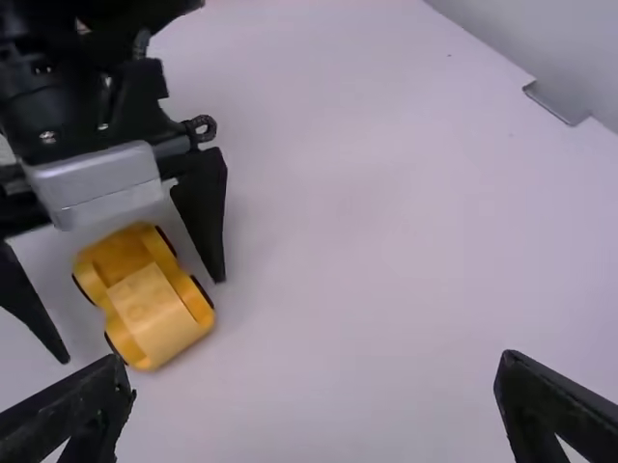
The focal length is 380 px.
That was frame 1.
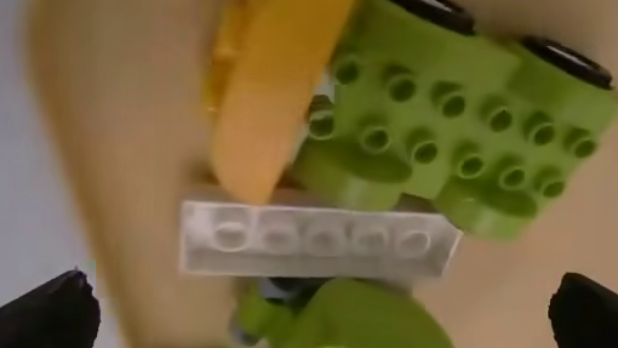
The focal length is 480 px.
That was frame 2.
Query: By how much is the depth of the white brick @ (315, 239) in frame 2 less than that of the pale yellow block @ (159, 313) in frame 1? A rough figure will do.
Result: 48 millimeters
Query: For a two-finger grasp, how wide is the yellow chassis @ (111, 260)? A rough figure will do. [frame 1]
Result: approximately 51 millimeters
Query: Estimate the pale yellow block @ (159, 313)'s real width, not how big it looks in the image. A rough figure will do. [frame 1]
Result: approximately 31 millimeters
